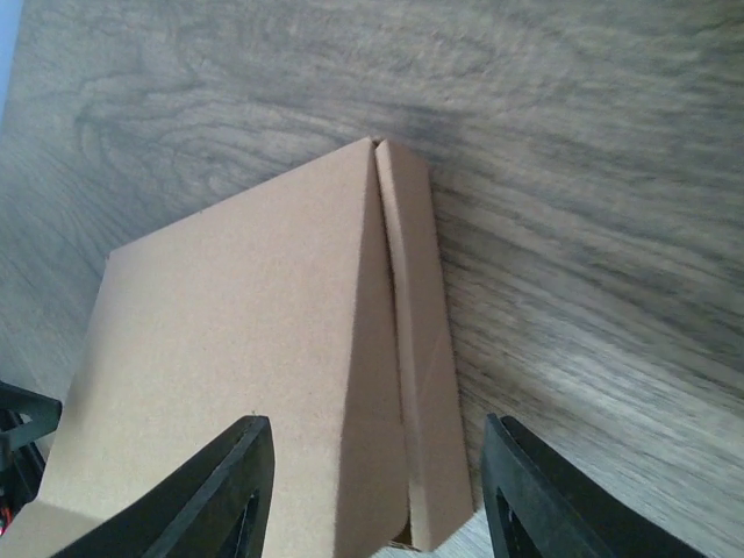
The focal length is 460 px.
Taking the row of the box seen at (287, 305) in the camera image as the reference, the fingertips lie below it.
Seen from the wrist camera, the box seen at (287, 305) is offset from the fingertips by 3.0 cm left.
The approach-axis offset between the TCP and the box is 6.1 cm.
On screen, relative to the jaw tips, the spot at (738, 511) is lower.
